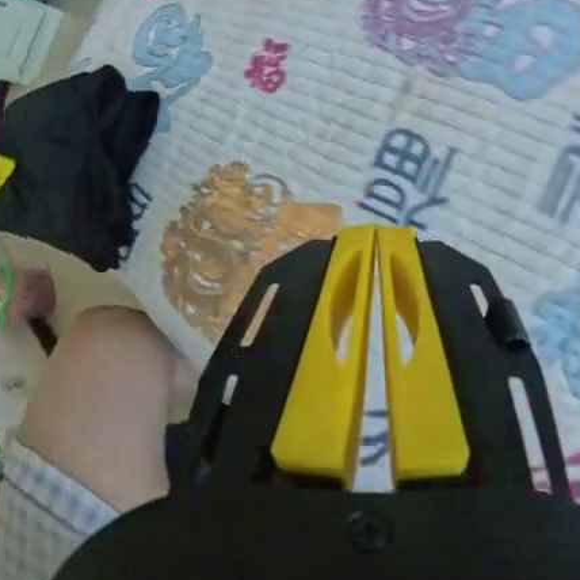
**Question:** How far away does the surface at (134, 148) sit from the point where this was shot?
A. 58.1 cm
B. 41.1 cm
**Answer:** B.

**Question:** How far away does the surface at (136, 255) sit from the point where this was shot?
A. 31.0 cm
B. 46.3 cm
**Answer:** B.

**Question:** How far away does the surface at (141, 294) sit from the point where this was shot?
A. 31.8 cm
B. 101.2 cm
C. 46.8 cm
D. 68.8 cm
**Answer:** C.

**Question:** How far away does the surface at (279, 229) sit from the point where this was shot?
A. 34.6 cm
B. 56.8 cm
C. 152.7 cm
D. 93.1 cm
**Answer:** A.

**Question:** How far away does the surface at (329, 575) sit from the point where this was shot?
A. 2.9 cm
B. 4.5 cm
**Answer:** B.

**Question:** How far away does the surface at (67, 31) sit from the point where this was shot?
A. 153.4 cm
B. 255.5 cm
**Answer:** A.

